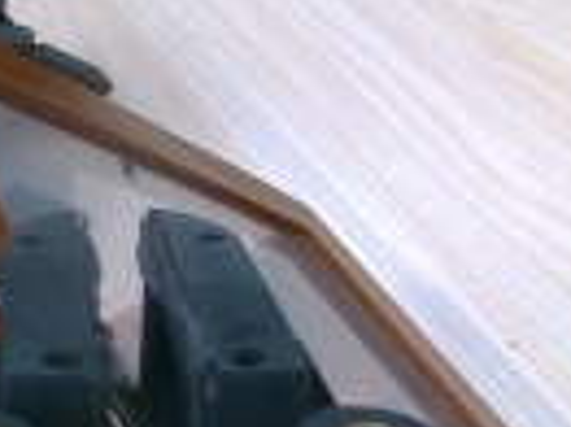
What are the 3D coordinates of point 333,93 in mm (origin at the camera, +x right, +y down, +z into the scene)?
(19, -53, 445)

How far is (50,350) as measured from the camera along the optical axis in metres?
0.081

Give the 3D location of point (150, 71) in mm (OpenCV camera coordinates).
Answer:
(-67, -70, 469)

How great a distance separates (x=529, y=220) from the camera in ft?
1.280

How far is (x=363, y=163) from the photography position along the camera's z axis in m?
0.416

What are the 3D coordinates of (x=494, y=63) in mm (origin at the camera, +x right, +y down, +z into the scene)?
(85, -64, 445)

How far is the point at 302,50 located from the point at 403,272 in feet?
0.443

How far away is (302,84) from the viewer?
1.479ft

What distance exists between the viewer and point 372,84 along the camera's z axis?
446mm

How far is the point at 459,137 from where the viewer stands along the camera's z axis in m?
0.420

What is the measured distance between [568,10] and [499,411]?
0.664ft

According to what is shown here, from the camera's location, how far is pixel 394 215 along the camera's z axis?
398 mm

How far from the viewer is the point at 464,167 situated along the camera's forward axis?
41.0cm

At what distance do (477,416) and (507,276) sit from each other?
0.082m

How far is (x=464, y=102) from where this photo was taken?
0.432 m
